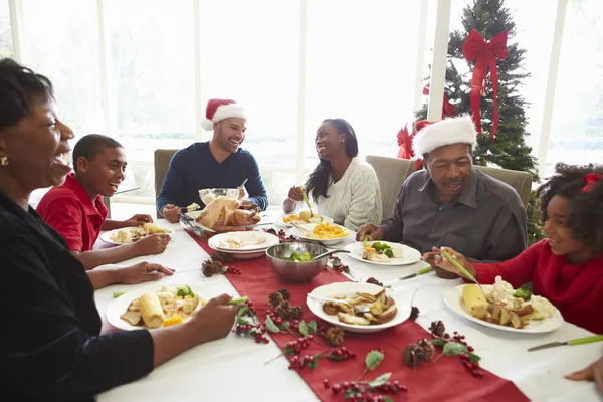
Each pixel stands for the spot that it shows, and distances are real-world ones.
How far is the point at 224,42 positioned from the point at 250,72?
587 millimetres

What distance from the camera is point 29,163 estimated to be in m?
0.96

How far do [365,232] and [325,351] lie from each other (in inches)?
47.2

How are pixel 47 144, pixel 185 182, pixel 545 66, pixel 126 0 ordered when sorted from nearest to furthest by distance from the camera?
1. pixel 47 144
2. pixel 185 182
3. pixel 545 66
4. pixel 126 0

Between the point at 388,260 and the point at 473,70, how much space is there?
2.56 metres

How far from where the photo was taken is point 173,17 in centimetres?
605

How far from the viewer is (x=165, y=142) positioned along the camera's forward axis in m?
6.55

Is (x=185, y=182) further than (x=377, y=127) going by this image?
No

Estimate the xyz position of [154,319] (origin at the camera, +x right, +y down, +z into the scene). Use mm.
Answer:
(-419, 336, 1125)

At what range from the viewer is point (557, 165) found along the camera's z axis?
1668mm

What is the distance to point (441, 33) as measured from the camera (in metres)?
3.64

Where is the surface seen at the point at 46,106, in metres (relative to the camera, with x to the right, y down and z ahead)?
(-0.63, -0.24, 0.98)

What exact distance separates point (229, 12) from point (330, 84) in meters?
1.84

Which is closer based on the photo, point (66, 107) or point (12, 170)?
point (12, 170)

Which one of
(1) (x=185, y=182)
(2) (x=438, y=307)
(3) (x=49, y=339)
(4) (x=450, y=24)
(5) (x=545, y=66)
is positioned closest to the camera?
(3) (x=49, y=339)

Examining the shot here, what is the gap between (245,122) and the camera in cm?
321

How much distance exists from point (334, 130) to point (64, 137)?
2.16m

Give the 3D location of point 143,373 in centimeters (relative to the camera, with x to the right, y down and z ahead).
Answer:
(-37, 40, 92)

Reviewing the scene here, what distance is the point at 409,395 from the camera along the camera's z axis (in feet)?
2.91

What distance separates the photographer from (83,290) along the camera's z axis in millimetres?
996

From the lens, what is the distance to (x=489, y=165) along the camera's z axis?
3740mm

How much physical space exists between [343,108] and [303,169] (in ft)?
3.59

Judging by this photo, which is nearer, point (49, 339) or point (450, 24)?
point (49, 339)
